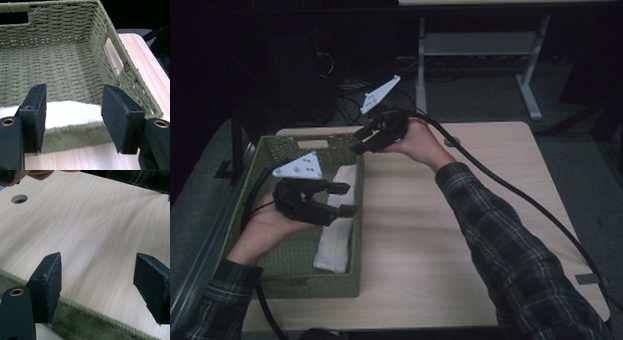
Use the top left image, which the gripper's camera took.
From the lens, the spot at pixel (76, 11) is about 13.0 inches away.
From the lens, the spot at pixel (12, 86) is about 11.9 inches away.
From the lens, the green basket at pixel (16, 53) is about 13.8 inches away.
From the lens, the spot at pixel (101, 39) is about 12.8 inches away.
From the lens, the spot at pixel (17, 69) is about 12.9 inches away.
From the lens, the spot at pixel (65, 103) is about 11.6 inches away.
